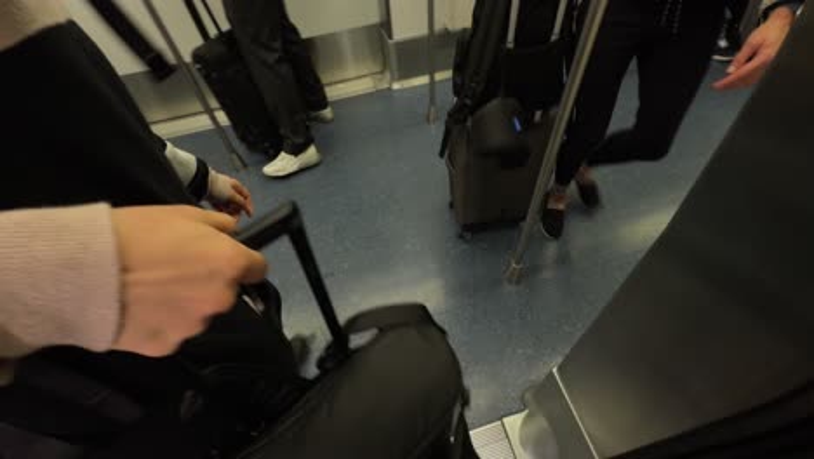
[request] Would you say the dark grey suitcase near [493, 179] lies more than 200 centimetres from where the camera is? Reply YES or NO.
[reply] NO.
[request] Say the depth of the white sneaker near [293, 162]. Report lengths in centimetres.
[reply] Roughly 201 centimetres from the viewpoint.
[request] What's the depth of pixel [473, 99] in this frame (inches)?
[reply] 52 inches, roughly.
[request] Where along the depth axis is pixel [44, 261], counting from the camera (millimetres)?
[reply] Close to 546 millimetres.
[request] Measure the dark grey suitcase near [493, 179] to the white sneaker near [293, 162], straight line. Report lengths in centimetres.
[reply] Around 88 centimetres.
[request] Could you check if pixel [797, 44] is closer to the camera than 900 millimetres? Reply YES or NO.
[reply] YES.
